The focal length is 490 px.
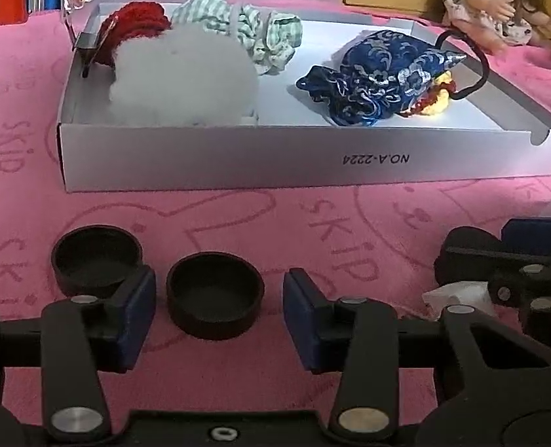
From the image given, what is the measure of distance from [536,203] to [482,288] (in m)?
0.128

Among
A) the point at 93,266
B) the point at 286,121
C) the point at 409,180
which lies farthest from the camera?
the point at 286,121

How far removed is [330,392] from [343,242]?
0.077m

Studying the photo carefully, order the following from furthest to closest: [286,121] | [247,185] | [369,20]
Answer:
1. [369,20]
2. [286,121]
3. [247,185]

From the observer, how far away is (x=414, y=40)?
30.2 centimetres

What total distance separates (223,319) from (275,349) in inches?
0.86

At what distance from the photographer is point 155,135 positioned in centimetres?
20.4

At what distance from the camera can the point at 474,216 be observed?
243 mm

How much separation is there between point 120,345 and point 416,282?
138 mm

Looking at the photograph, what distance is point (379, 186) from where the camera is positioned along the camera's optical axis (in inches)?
9.93

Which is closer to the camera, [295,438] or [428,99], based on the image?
[295,438]

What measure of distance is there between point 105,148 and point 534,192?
9.64 inches

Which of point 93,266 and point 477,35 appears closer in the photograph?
point 93,266

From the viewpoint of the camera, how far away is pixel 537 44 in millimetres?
588

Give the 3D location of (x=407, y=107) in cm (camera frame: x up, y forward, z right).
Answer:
(7.2, 29.9, 8.6)

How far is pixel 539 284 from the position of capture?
0.143m

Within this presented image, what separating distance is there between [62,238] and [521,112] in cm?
30.7

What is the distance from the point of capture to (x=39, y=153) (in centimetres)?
23.2

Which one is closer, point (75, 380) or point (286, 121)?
point (75, 380)

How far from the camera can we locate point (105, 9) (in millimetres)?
362

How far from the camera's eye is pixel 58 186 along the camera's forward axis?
214 millimetres

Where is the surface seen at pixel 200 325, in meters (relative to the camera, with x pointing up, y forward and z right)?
(-0.034, 0.158, -0.024)

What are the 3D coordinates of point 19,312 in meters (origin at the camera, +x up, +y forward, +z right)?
(-0.034, 0.155, -0.089)
